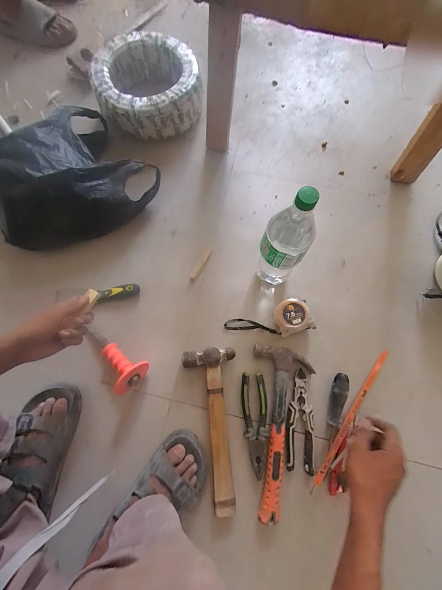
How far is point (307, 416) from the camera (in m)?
0.483
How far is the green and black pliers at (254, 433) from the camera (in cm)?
48.9
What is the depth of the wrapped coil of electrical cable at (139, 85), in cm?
68.2
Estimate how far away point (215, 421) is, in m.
0.467
